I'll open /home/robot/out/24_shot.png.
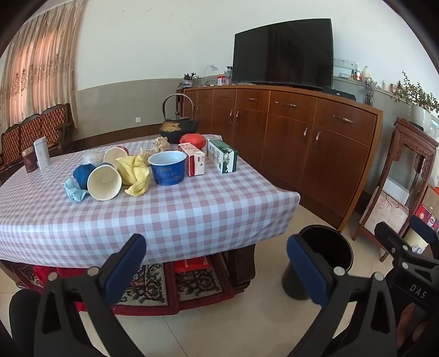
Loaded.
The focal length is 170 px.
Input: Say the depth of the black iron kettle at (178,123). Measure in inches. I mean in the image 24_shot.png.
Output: 21.9 inches.
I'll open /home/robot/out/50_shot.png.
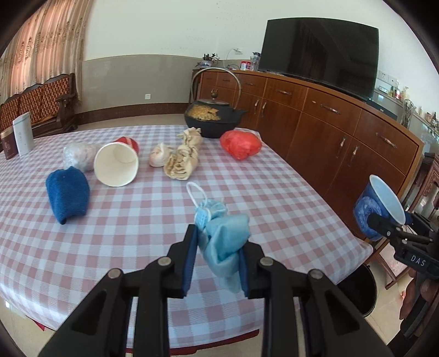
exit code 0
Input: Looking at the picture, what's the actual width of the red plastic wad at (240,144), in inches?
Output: 2.8 inches.
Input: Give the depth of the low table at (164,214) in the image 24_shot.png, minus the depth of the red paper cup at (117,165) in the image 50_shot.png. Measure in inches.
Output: 2.0 inches.
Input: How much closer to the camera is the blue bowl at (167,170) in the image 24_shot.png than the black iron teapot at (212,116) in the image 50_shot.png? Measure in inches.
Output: 2.2 inches.
